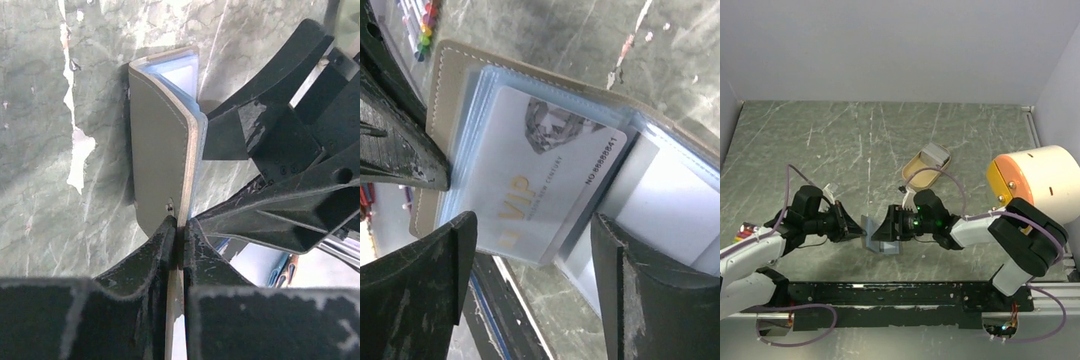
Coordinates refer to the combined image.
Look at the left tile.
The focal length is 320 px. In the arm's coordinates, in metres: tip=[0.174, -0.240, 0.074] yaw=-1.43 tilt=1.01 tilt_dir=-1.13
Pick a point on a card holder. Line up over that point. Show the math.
Card holder: pixel (157, 150)
Spot straight below the gripper: (80, 170)
Gap right in the image: about 0.016 m
Gap up in the image: about 0.020 m
Image right, in the arm's axes = (cos(yaw), sin(yaw)) = (cos(-1.43), sin(-1.43)) = (0.140, -0.990)
Image up, in the arm's axes = (-sin(yaw), cos(yaw)) = (0.990, 0.140)
Move = gap right * image right + gap up * image up = 0.016 * (0.140, -0.990) + 0.020 * (0.990, 0.140) = (0.022, -0.013) m
Target = tip + move = (0.174, -0.240) + (0.022, -0.013) = (0.196, -0.253) m
Distance to move = sqrt(0.022^2 + (-0.013)^2) = 0.026 m
Lined up to begin with (within 0.02 m)? 0.026 >= 0.02, so no
